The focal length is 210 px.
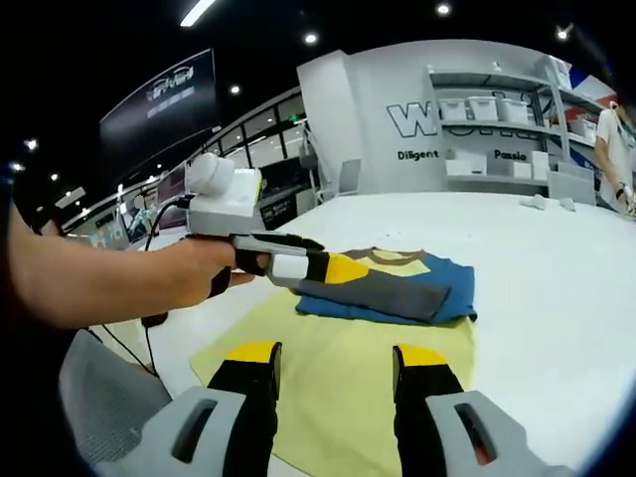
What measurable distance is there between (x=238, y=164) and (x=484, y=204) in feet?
16.143

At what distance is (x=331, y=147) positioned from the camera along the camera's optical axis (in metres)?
2.480

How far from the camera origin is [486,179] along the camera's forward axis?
154.8 cm

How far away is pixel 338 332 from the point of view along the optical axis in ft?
0.913

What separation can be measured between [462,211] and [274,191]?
93.50 inches

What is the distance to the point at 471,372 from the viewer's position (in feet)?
0.537

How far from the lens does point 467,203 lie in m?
0.714

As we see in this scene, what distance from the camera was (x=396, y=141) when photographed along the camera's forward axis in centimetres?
233.6

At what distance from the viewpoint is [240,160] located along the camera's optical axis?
422.9 cm

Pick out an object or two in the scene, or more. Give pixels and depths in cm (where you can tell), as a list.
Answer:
- grey chair [104, 397]
- garment [397, 290]: 32.8 cm
- template [337, 388]: 19.7 cm
- black cable [120, 343]

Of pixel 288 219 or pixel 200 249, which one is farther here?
pixel 288 219

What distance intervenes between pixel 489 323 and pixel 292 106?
404.1 cm

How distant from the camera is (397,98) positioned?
2.044 m

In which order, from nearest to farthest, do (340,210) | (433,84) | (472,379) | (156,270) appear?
(156,270) < (472,379) < (340,210) < (433,84)

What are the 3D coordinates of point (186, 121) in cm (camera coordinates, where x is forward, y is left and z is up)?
(48.1, 48.3, 42.8)

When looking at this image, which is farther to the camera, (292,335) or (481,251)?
(481,251)

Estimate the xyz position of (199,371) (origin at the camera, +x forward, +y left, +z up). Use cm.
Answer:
(23.1, 19.7, -18.4)

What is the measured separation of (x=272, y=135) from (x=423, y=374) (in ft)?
14.285
